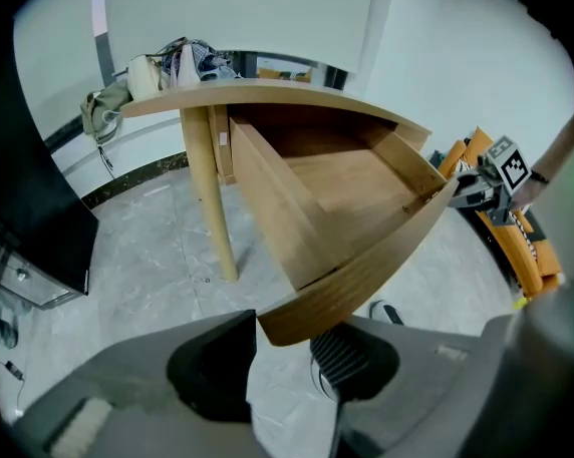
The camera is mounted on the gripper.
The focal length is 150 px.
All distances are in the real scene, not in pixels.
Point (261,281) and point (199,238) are 10.9 inches apart.
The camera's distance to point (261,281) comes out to 17.5 inches.
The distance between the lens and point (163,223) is 20.0 inches.
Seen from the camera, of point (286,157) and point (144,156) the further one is point (144,156).
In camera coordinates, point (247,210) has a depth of 23.8 inches.
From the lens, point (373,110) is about 6.8 inches away.
